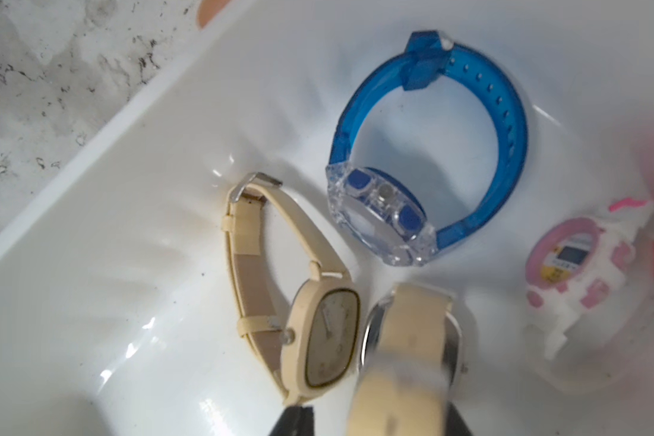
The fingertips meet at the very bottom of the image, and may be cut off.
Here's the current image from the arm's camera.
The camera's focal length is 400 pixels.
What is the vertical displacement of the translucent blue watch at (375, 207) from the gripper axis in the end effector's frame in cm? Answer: up by 3.4
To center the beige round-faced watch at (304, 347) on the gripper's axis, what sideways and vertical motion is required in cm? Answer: left by 1.5, up by 0.2
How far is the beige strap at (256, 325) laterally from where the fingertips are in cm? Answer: left by 3.4
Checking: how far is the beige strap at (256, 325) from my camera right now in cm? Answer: 13.4
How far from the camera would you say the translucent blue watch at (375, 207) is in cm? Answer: 11.8
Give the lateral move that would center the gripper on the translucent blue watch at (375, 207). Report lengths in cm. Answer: right by 0.5
